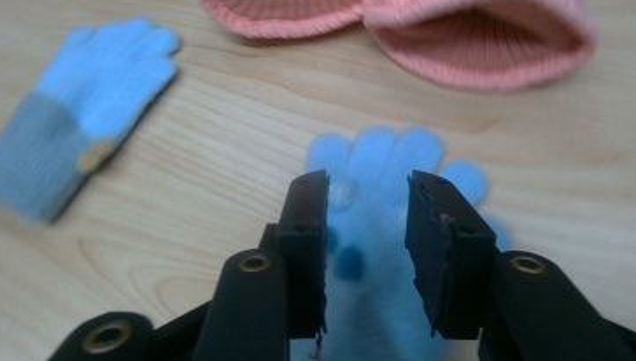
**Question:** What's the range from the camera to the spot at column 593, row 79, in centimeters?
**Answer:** Around 17.7 centimeters.

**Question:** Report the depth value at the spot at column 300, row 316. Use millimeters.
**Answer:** Around 77 millimeters.

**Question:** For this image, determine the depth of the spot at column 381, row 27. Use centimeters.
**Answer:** Around 18.1 centimeters.

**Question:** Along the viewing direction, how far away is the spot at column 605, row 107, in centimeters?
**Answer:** Around 16.8 centimeters.

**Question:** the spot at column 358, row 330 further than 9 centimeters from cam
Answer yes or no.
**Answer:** Yes.

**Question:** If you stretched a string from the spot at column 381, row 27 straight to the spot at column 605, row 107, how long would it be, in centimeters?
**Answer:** Around 10.9 centimeters.

